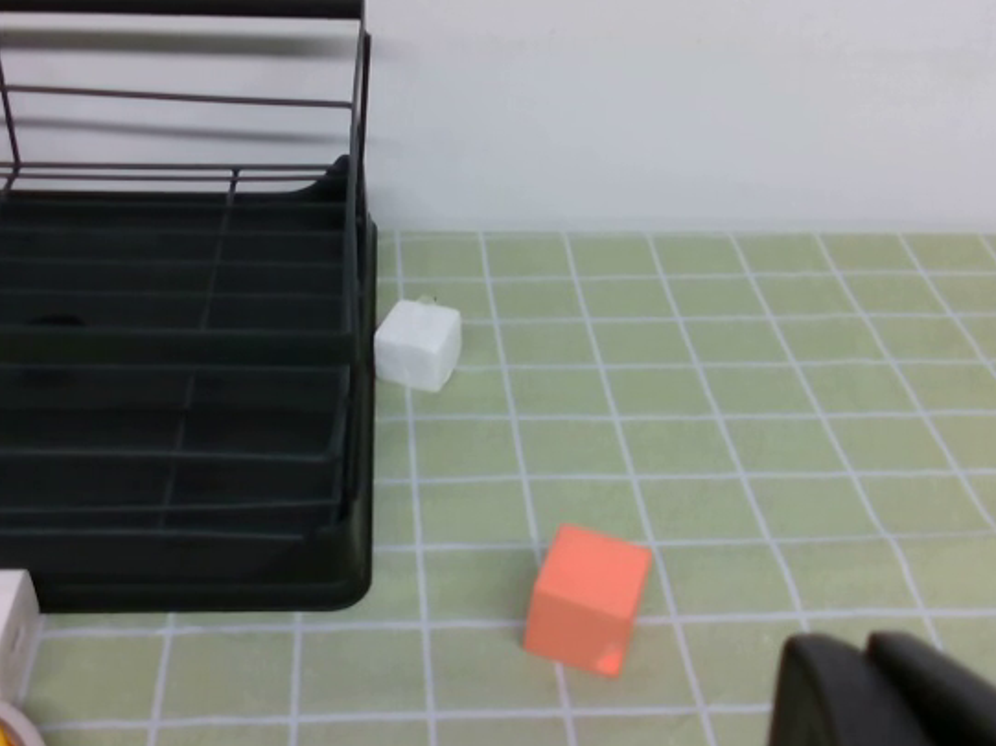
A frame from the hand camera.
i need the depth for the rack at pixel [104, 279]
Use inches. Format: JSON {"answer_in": 20.9}
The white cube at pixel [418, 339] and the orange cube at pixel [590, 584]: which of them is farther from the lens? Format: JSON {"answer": "white cube"}
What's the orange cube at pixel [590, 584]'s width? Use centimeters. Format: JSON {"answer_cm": 3.5}
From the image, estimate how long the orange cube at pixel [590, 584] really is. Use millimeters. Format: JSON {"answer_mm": 50}
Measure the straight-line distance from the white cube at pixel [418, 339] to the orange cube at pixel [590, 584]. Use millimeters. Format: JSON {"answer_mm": 169}
